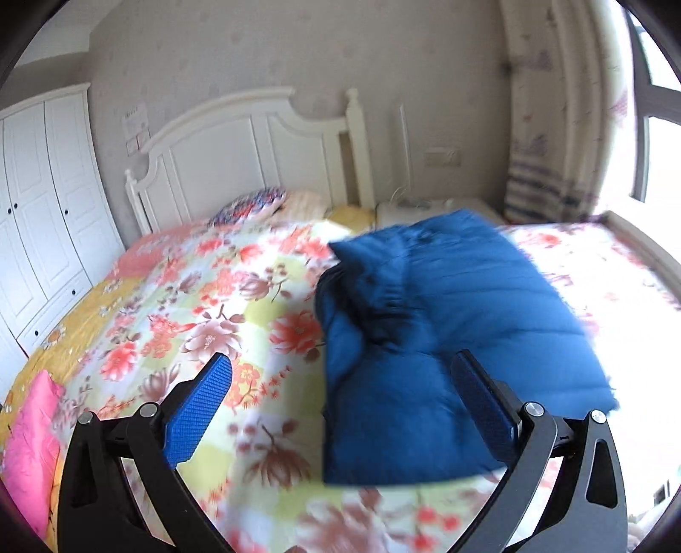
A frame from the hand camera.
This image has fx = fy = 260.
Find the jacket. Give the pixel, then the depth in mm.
column 447, row 340, 162 mm
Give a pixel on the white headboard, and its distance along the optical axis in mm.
column 238, row 144, 1082 mm
